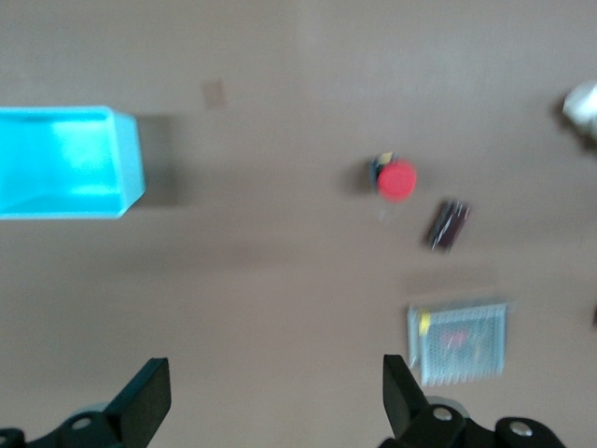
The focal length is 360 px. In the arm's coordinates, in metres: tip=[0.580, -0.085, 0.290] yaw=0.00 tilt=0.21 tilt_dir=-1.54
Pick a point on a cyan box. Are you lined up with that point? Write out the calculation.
Cyan box: at (71, 163)
Spot straight below the gripper: (291, 208)
Gap right in the picture ≈ -0.260 m
Gap up in the picture ≈ 0.061 m
Picture right, in the arm's axes = (cos(yaw), sin(yaw)) = (cos(0.00), sin(0.00)) = (1.000, 0.000)
Picture up, in the arm's axes = (-sin(yaw), cos(yaw)) = (0.000, 1.000)
Move = gap right × picture right + gap up × picture up = -0.260 × (1.000, 0.000) + 0.061 × (0.000, 1.000) = (-0.260, 0.061) m
Goal = tip + move = (0.580, -0.085) + (-0.260, 0.061) = (0.320, -0.024) m
Length of the move = √((-0.260)² + 0.061²) = 0.267 m
Lined up (within 0.02 m)? 0.267 ≥ 0.02, so no
